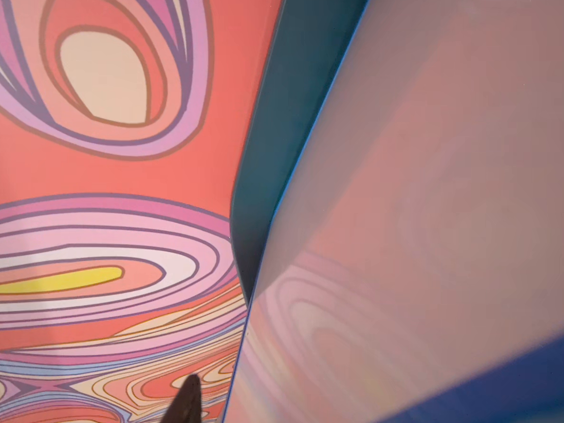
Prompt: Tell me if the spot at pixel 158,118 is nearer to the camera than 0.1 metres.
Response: No

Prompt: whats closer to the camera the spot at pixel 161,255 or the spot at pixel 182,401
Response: The spot at pixel 182,401

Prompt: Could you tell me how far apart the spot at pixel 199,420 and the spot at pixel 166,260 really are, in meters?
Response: 0.271 metres

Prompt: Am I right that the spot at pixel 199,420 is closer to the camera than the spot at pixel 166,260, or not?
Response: Yes

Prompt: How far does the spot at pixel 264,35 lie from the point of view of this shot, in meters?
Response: 0.220 metres

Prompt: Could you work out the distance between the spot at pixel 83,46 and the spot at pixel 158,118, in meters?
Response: 0.062 metres

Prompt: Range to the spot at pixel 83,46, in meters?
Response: 0.186 metres

